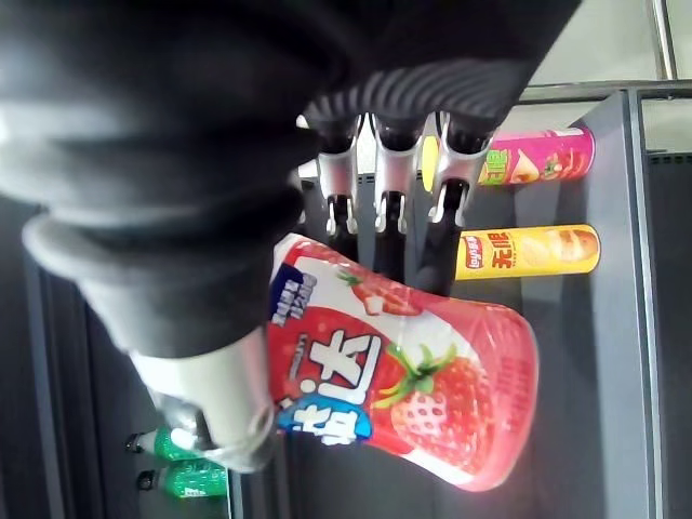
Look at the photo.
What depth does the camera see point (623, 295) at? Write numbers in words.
forty centimetres
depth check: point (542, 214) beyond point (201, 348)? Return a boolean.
true
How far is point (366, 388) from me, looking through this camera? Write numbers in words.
nine centimetres
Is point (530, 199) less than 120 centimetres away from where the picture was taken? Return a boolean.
true
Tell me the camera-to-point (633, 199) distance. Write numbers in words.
thirty-eight centimetres
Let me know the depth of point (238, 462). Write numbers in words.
eight centimetres
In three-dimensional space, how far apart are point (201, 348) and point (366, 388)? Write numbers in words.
five centimetres
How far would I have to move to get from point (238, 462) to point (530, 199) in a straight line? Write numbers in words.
sixty-four centimetres
